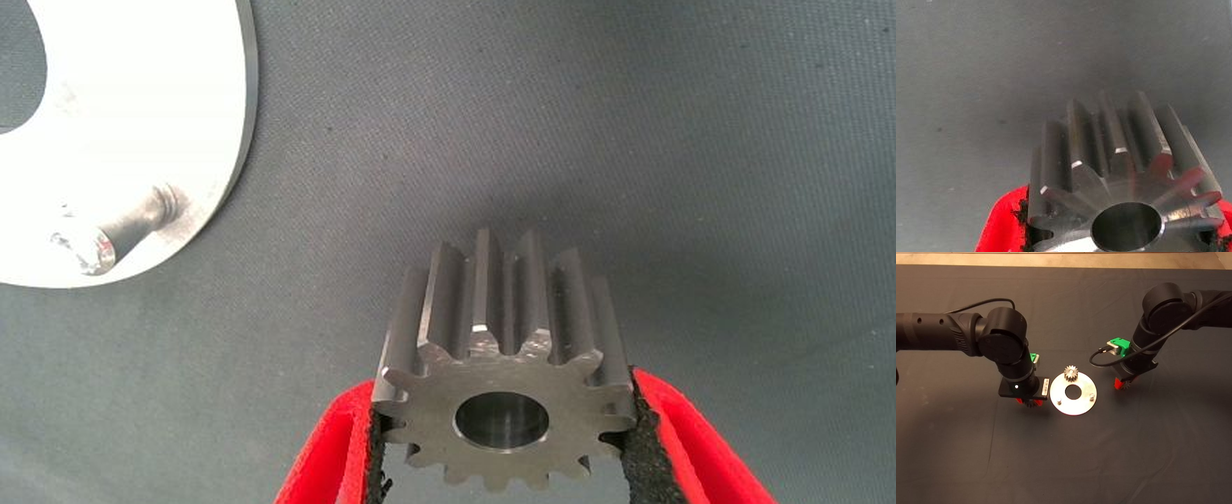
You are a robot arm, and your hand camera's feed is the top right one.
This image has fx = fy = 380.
In this picture, how far from the camera is the spot at (953, 195)? Tell me briefly.

The camera is 6.4 inches from the spot at (953, 195).

Range to the spot at (1074, 36)? Tell me briefly.

About 5.0 inches.

What's the length of the vector from the spot at (1150, 202) to the gear at (1124, 201)? Tell me briefly.

Around 0.2 inches, point to point.

